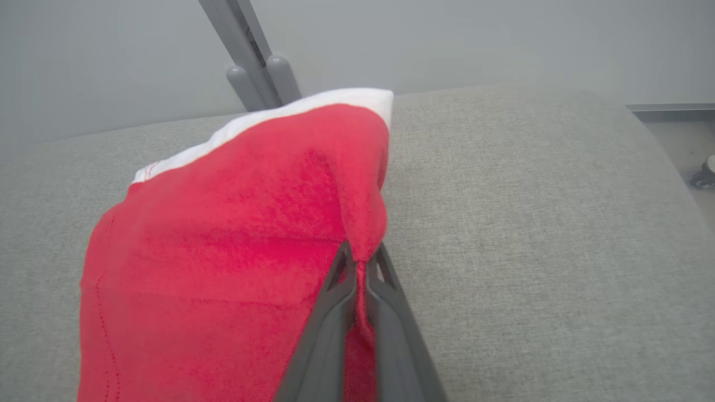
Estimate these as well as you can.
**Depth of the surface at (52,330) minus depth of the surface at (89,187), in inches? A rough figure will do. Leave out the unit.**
-3

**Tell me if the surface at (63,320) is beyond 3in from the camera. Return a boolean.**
true

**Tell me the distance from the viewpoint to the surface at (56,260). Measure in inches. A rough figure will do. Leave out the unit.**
8

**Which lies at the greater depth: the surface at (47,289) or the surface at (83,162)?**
surface at (83,162)

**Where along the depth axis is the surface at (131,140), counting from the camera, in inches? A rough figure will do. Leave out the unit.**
11

